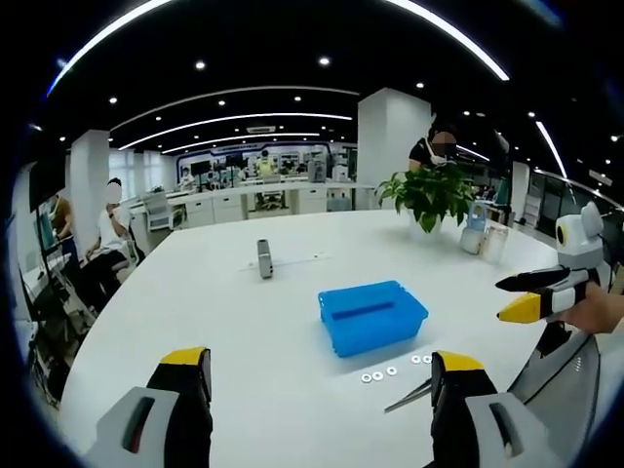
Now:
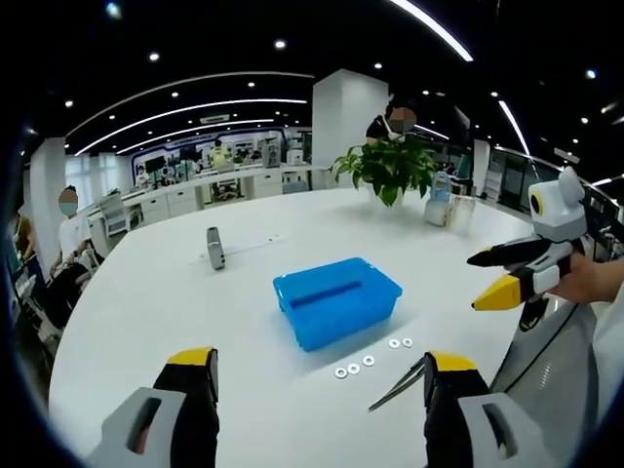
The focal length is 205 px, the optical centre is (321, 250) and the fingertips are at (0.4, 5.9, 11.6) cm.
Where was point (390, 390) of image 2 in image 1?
[406, 396]
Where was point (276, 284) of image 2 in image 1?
[320, 297]
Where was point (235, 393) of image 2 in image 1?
[271, 388]
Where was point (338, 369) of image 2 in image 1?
[364, 374]
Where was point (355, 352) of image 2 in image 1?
[381, 362]
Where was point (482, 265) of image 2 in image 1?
[508, 290]
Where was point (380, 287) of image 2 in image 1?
[410, 309]
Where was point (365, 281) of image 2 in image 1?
[397, 302]
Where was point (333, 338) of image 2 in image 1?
[365, 349]
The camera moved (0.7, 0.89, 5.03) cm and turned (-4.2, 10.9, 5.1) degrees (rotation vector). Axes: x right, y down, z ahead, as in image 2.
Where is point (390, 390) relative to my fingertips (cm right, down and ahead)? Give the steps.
Match in image 1: (406, 396)
Lens distortion: too large to triangulate
Estimated depth ≈ 19.8 cm
Right of the camera ≈ 8.4 cm
Down from the camera ≈ 17.0 cm
Offset = (right, down, depth) − fingertips = (8.4, 17.0, 19.8) − (0.4, 5.9, 11.6) = (8.0, 11.1, 8.2) cm
If I closed now, would that point be between the fingertips? no
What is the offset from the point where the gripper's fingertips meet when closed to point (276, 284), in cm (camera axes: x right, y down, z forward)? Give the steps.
Match in image 1: (320, 297)
Lens distortion: small
Without the rotation = (320, 297) rotated by (4.2, -10.9, -5.1) degrees = (284, 284)
Disparity in x = 284 − 276 = 8 px, too small to triangulate
Estimated depth ≈ 30.4 cm
Right of the camera = (x − centre x) × depth / focal length = (276 − 321) × 30.4 / 205 = -6.7 cm
Down from the camera = (y − centre y) × depth / focal length = (284 − 250) × 30.4 / 205 = 5.0 cm
Offset = (right, down, depth) − fingertips = (-6.7, 5.0, 30.4) − (0.4, 5.9, 11.6) = (-7.1, -0.9, 18.8) cm
If I closed now, would that point be between the fingertips? no
